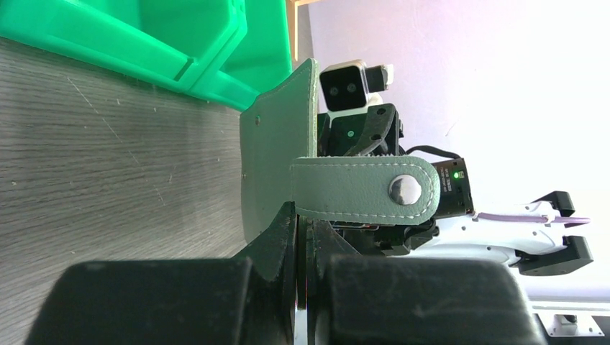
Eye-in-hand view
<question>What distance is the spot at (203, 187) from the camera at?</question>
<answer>11.8 inches</answer>
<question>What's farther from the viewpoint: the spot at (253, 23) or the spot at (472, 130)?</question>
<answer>The spot at (472, 130)</answer>
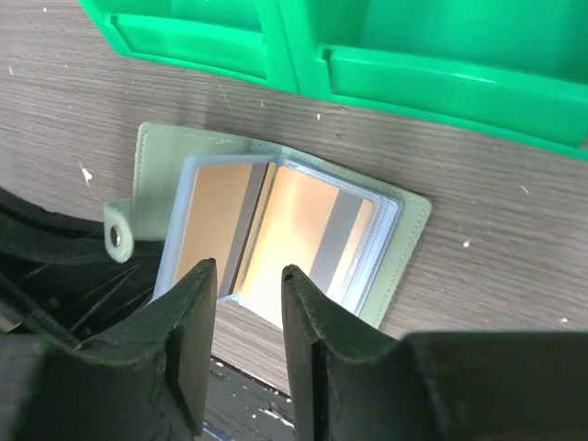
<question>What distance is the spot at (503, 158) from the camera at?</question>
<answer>7.0 inches</answer>
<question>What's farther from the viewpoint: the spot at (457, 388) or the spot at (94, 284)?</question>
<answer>The spot at (94, 284)</answer>
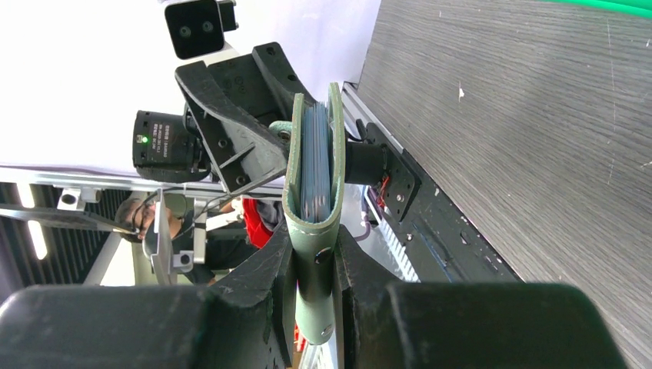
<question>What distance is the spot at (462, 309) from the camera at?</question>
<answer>1.3 inches</answer>
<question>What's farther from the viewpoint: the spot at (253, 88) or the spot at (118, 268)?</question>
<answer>The spot at (118, 268)</answer>
